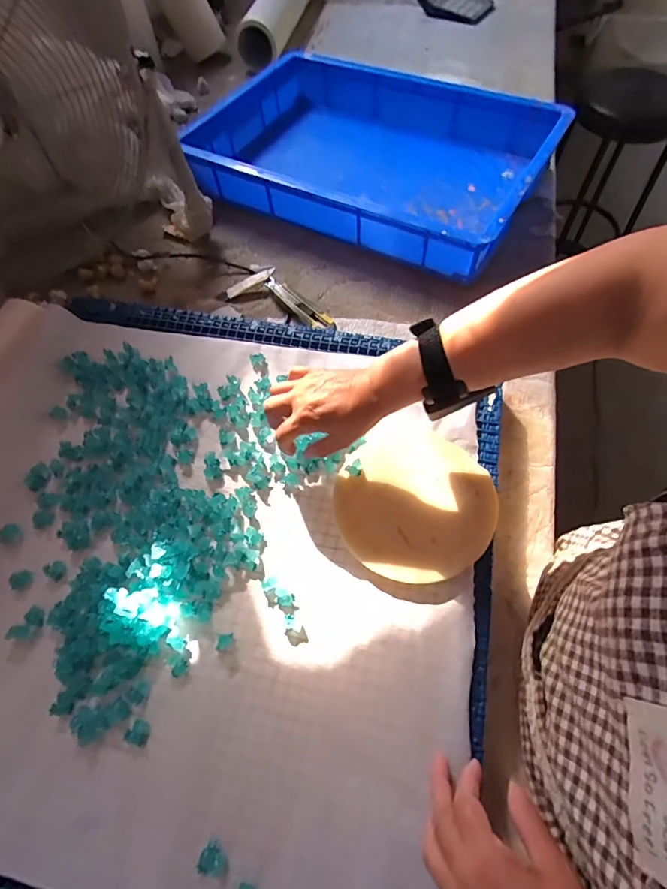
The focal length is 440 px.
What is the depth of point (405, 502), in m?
0.444
